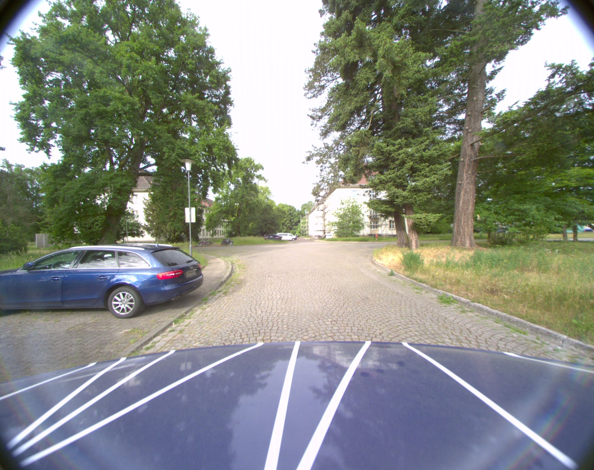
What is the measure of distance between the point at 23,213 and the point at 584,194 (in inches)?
4029

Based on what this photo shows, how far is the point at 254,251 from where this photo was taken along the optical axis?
2081 cm

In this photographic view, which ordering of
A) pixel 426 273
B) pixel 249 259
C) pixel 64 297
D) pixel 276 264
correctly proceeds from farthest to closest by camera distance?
pixel 249 259 > pixel 276 264 > pixel 426 273 > pixel 64 297

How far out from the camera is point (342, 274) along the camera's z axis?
8554mm

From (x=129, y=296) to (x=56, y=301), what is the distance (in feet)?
4.68

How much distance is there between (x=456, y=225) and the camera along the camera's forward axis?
11.8 metres

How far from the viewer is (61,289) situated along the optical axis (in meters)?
4.00

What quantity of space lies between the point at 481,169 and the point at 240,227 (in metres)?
48.2

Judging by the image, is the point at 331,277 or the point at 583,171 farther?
the point at 583,171

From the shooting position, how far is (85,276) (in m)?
4.30

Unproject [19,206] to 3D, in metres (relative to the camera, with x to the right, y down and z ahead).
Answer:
(-73.77, -8.06, 55.30)

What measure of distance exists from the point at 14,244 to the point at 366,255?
2842 cm

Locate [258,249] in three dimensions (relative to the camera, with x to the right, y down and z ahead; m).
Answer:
(-4.45, 1.36, 23.19)

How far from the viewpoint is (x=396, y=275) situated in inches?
315

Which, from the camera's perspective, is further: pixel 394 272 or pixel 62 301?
pixel 394 272

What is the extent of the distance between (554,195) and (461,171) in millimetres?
12814

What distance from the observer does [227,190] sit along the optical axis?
174 ft

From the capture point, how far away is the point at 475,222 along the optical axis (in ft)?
37.9

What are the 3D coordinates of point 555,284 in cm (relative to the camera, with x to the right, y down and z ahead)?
(671, 122, 544)

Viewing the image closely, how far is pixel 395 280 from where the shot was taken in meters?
7.62

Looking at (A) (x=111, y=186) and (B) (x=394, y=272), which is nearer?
(B) (x=394, y=272)

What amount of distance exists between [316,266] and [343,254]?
637 centimetres

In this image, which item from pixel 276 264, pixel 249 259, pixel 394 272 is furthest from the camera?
pixel 249 259
